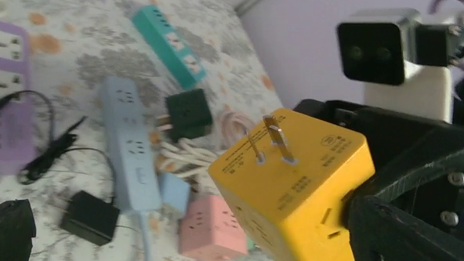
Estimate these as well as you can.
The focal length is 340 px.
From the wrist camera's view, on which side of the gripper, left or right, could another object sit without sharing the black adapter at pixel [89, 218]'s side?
right
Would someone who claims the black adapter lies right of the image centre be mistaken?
yes
